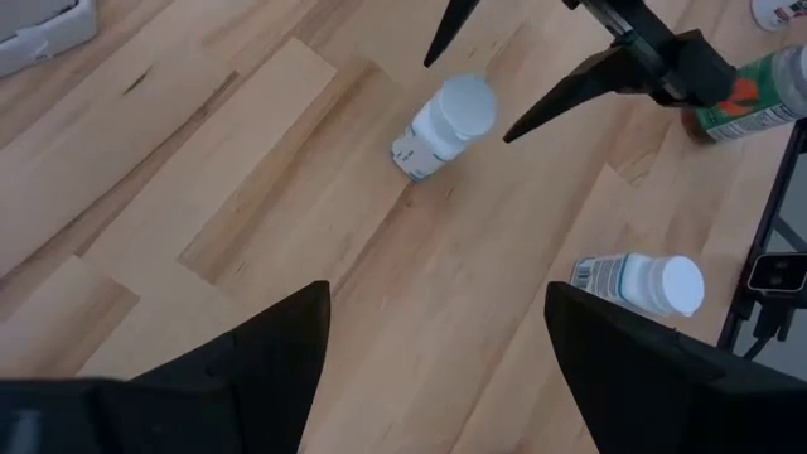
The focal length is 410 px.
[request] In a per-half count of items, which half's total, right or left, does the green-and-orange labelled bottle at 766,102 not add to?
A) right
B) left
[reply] B
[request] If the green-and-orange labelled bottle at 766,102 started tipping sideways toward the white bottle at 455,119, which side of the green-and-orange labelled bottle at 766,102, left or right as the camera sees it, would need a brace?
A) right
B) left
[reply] B
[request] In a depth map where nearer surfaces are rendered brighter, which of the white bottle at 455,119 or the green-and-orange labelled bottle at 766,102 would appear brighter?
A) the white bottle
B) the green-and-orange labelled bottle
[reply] A
